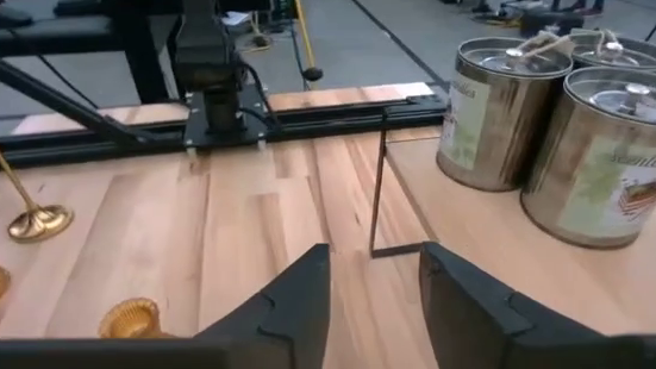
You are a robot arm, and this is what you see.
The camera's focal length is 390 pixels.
Question: From where the camera stands, is the spot at <126, 152> or the spot at <460, 54> closer? Reply in plain English.
Answer: Closer: the spot at <460, 54>

Question: How far would I have to move to get from the spot at <126, 152> to the spot at <56, 257> in a straight line? Reply in plain English.
Answer: 20.5 centimetres

Question: Does the spot at <161, 61> appear closer to the camera than the spot at <56, 257> in this picture? Reply YES or NO.
Answer: NO

Question: From this vantage point, how far off is the spot at <572, 89>? Reply in plain English.
Answer: Around 21.7 centimetres.

Question: how far apart the spot at <382, 102> and the spot at <572, 89>
Reply in plain English.
Answer: That's roughly 50.0 centimetres.

